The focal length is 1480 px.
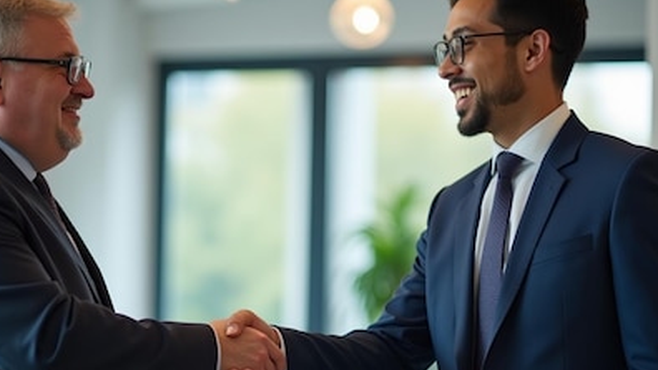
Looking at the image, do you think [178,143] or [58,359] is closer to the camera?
[58,359]

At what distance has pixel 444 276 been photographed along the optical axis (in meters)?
3.23

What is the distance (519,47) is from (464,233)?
419 mm

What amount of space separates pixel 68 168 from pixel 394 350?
5954 mm

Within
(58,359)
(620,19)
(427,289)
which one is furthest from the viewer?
(620,19)

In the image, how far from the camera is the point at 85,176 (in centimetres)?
917

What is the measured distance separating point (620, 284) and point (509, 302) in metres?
0.23

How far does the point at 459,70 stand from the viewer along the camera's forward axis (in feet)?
10.6

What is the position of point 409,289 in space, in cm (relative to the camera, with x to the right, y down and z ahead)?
(19, 25, 351)

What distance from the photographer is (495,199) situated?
10.4 feet

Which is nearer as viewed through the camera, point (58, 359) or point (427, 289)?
point (58, 359)

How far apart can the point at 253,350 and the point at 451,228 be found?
522mm

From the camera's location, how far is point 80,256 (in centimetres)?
298

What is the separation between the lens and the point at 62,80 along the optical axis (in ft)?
9.72

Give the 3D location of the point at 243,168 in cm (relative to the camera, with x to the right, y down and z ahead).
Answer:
(-57, -11, 983)

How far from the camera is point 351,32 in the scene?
718 cm

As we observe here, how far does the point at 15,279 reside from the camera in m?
2.59

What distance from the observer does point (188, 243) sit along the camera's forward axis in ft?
32.5

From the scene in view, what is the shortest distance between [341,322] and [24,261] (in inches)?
275

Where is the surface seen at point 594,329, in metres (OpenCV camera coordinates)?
(0.52, 0.28, 2.93)

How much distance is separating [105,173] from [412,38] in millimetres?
2087

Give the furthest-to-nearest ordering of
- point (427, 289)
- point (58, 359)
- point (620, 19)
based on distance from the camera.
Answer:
point (620, 19) > point (427, 289) > point (58, 359)
